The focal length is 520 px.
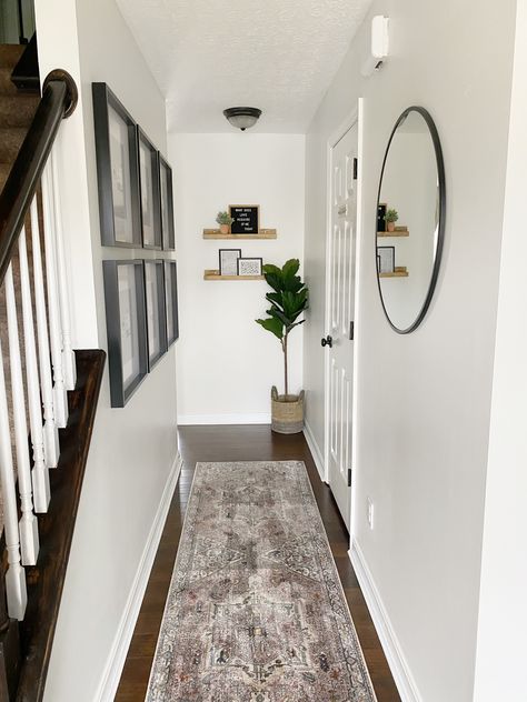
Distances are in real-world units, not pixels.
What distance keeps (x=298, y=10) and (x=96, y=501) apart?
2078mm

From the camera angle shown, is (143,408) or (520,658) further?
(143,408)

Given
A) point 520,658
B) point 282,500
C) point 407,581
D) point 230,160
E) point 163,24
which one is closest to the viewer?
point 520,658

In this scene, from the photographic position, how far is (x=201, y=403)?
4.75 meters

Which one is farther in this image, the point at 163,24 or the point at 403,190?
the point at 163,24

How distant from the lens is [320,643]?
200 centimetres

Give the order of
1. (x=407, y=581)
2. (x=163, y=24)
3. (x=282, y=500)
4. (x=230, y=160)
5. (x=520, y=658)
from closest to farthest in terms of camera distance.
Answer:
(x=520, y=658), (x=407, y=581), (x=163, y=24), (x=282, y=500), (x=230, y=160)

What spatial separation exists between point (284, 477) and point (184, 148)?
2.79 m

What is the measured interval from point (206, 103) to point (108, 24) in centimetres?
165

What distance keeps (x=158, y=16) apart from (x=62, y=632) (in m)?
2.32

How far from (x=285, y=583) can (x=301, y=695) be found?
2.07 feet

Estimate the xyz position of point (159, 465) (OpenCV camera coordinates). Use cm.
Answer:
(-59, 65, 295)

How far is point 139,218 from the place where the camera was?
223 centimetres

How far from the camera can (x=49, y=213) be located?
4.63ft

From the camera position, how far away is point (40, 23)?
1520 millimetres

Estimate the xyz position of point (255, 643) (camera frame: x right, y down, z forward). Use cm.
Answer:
(-3, 112, 200)

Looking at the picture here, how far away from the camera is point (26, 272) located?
1.18 metres

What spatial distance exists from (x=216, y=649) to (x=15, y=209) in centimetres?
170

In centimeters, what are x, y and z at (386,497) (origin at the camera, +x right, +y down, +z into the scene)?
(48, 57, 203)

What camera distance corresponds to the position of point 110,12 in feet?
6.50

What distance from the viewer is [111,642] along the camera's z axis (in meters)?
1.83

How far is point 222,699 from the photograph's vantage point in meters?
1.74

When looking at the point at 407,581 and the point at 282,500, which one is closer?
the point at 407,581
